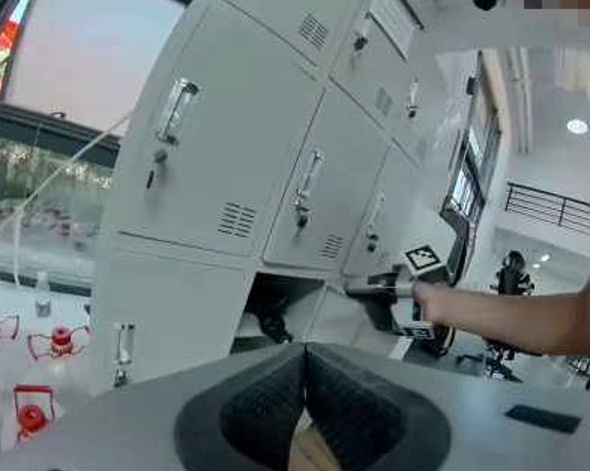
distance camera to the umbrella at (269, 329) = 27 inches
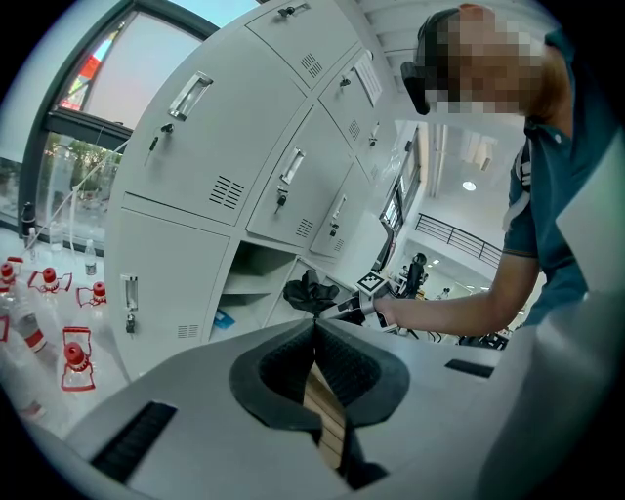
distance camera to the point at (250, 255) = 32 inches
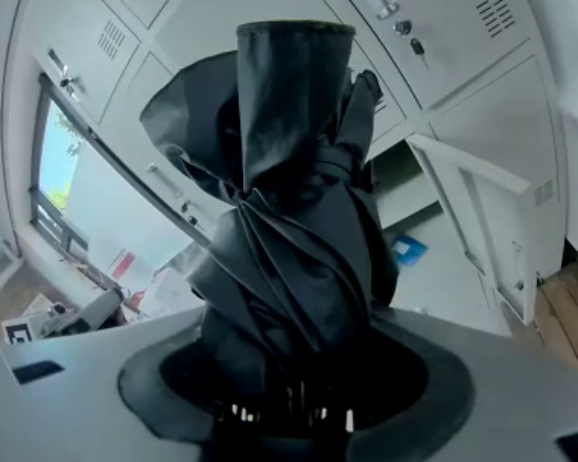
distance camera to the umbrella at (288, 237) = 3 inches
